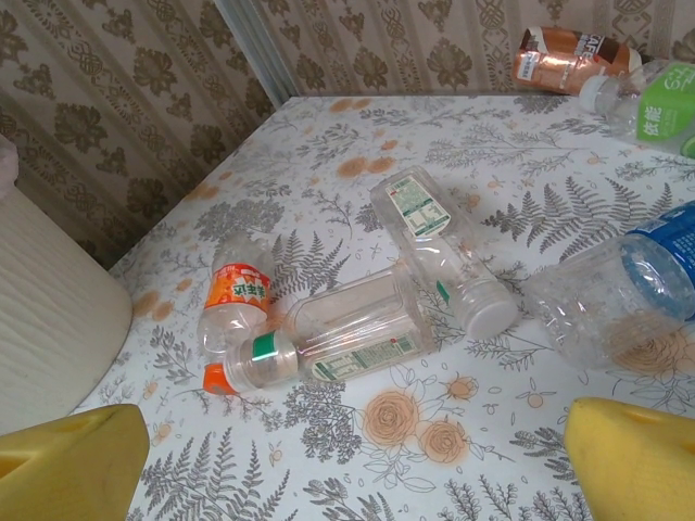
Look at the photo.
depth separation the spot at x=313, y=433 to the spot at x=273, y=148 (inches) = 13.5
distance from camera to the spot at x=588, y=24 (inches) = 16.9
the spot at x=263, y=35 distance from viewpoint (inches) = 28.8
